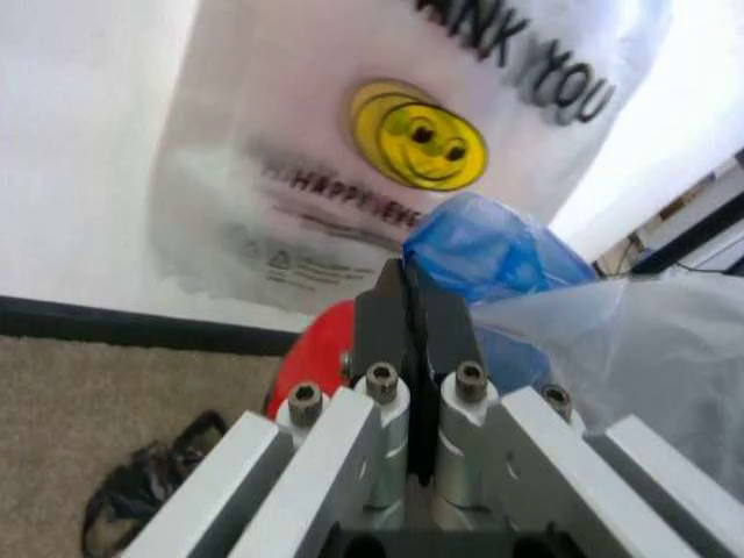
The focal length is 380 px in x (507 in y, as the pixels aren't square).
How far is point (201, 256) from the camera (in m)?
0.317
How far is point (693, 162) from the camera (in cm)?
51.0
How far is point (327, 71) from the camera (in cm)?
25.6
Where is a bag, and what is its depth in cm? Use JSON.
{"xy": [329, 119], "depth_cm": 28.1}
